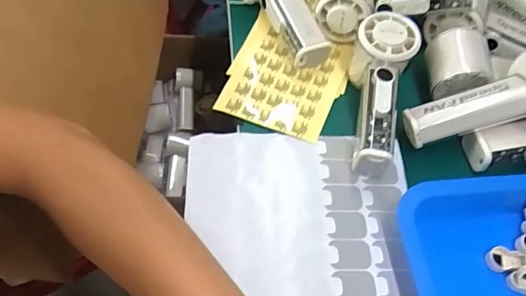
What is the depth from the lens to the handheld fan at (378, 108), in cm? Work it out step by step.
Edge pixels: (395, 12), (356, 173)
Physical size across the view ≈ 15.2 cm
Apparent size = sqrt((395 - 356)^2 + (173 - 12)^2) = 166 px
Focal length ≈ 430 px
Distance = focal length * physical size / apparent size = 430 * 15.2 / 166 = 39.4 cm
